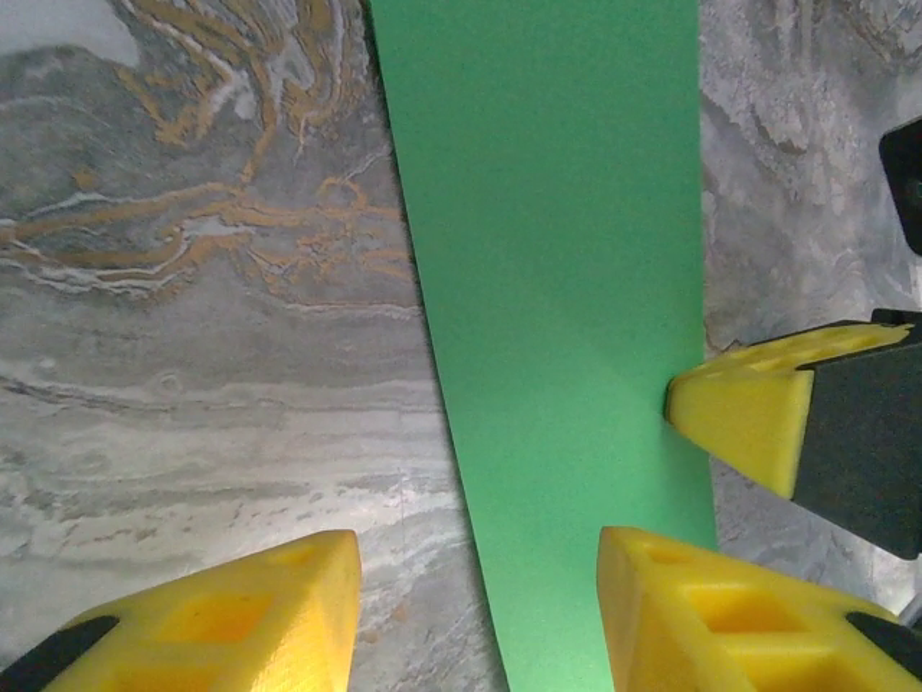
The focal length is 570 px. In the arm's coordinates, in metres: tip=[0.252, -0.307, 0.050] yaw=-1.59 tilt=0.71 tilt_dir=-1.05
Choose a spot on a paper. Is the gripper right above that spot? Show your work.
Paper: at (562, 289)
Spot straight below the gripper: (378, 497)
Error right in the picture ~ 0.052 m
Error up in the picture ~ 0.044 m
Picture right, in the arm's axes = (cos(yaw), sin(yaw)) = (cos(-1.59), sin(-1.59)) = (-0.019, -1.000)
Picture up, in the arm's axes = (-sin(yaw), cos(yaw)) = (1.000, -0.019)
Move = error right * picture right + error up * picture up = 0.052 * (-0.019, -1.000) + 0.044 * (1.000, -0.019) = (0.043, -0.053) m
Target = tip + move = (0.252, -0.307) + (0.043, -0.053) = (0.295, -0.360) m
Distance to move = sqrt(0.043**2 + (-0.053)**2) = 0.068 m
Lined up (within 0.02 m)? 0.068 >= 0.02, so no
